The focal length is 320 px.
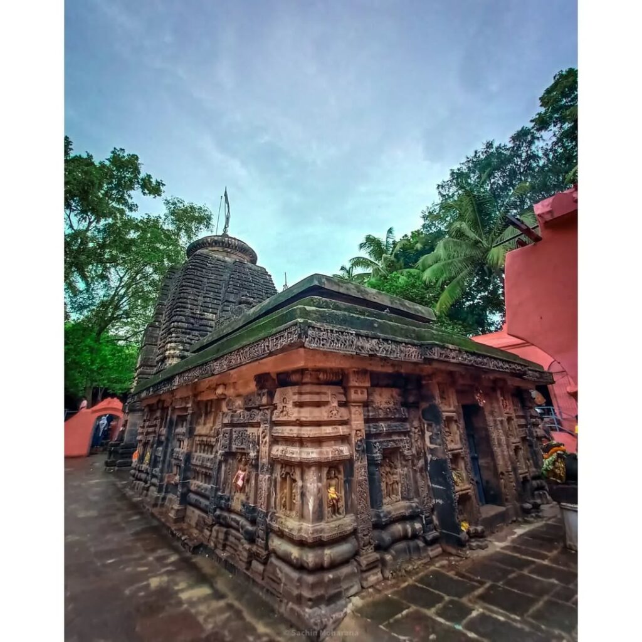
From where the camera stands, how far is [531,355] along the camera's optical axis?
12461 millimetres

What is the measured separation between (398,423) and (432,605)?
6.24 feet

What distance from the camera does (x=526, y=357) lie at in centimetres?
1245

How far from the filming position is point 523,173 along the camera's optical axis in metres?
19.8

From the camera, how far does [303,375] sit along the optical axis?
3695 millimetres

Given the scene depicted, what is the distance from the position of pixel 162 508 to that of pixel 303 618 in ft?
16.6

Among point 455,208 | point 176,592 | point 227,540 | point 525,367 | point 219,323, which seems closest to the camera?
point 176,592

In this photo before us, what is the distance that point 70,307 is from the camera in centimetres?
1698

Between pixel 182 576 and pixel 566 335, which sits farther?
pixel 182 576

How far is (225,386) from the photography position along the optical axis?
5.23 m

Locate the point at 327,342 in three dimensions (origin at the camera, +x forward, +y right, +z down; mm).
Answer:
(2990, 61, 194)

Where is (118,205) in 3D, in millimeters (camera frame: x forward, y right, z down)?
(11773, -7340, -4199)

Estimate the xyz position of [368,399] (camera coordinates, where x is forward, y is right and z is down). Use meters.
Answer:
(4.17, 0.61, 1.00)

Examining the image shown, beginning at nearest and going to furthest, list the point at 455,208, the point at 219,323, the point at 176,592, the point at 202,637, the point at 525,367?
the point at 202,637
the point at 176,592
the point at 525,367
the point at 219,323
the point at 455,208

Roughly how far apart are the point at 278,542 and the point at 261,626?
0.70 metres

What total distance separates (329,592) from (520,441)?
17.4 ft

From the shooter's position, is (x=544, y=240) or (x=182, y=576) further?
(x=182, y=576)

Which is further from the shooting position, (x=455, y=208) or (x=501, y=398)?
(x=455, y=208)

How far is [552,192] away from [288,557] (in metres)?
21.8

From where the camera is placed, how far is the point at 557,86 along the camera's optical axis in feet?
48.6

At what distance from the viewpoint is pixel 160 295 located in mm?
14094

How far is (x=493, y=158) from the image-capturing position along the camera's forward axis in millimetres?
21297

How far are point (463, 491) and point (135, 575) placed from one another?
14.4 ft
